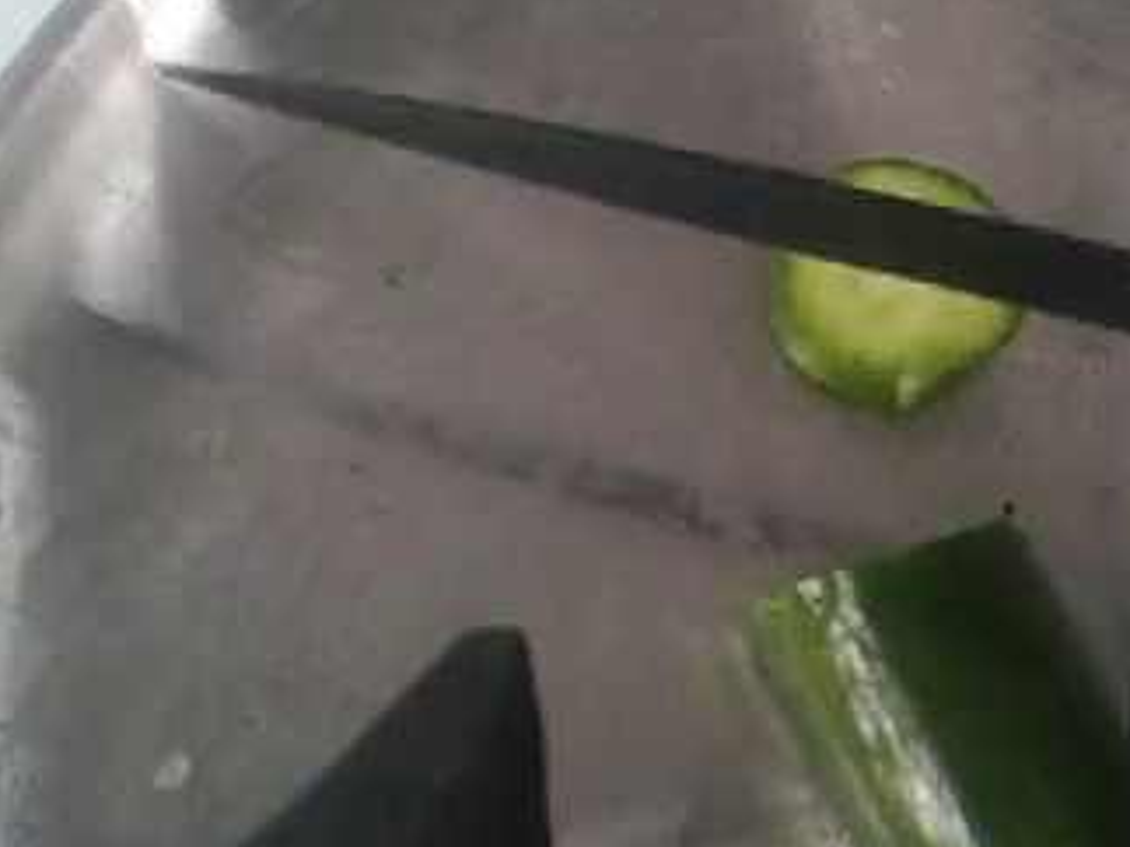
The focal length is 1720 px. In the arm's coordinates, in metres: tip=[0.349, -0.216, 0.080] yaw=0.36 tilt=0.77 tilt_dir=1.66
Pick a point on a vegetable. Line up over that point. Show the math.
Vegetable: at (967, 743)
Where the gripper would land: (694, 823)
Error right in the image ≈ 0.019 m
Error up in the image ≈ 0.005 m
Image right, in the arm's axes = (cos(yaw), sin(yaw)) = (cos(0.36), sin(0.36)) = (0.936, 0.352)
Image up, in the arm's axes = (-sin(yaw), cos(yaw)) = (-0.352, 0.936)
Move = error right · image right + error up · image up = 0.019 · (0.936, 0.352) + 0.005 · (-0.352, 0.936) = (0.016, 0.011) m
New position = tip + move = (0.349, -0.216) + (0.016, 0.011) = (0.365, -0.205) m
Distance to move = √(0.016² + 0.011²) = 0.019 m
Lined up to begin with (within 0.02 m)? 0.019 < 0.02, so yes
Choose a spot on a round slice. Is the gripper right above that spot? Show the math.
Round slice: at (890, 292)
Where the gripper would land: (694, 823)
Error right in the image ≈ 0.017 m
Error up in the image ≈ 0.053 m
Image right, in the arm's axes = (cos(yaw), sin(yaw)) = (cos(0.36), sin(0.36)) = (0.936, 0.352)
Image up, in the arm's axes = (-sin(yaw), cos(yaw)) = (-0.352, 0.936)
Move = error right · image right + error up · image up = 0.017 · (0.936, 0.352) + 0.053 · (-0.352, 0.936) = (-0.003, 0.056) m
New position = tip + move = (0.349, -0.216) + (-0.003, 0.056) = (0.346, -0.160) m
Distance to move = √((-0.003)² + 0.056²) = 0.056 m
Lined up (within 0.02 m)? 0.056 ≥ 0.02, so no
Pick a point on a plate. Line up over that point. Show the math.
Plate: at (57, 446)
Where the gripper would land: (694, 823)
Error right in the image ≈ -0.063 m
Error up in the image ≈ 0.033 m
Image right, in the arm's axes = (cos(yaw), sin(yaw)) = (cos(0.36), sin(0.36)) = (0.936, 0.352)
Image up, in the arm's axes = (-sin(yaw), cos(yaw)) = (-0.352, 0.936)
Move = error right · image right + error up · image up = -0.063 · (0.936, 0.352) + 0.033 · (-0.352, 0.936) = (-0.071, 0.009) m
New position = tip + move = (0.349, -0.216) + (-0.071, 0.009) = (0.278, -0.207) m
Distance to move = √((-0.071)² + 0.009²) = 0.072 m
Lined up to begin with (within 0.02 m)? 0.072 ≥ 0.02, so no
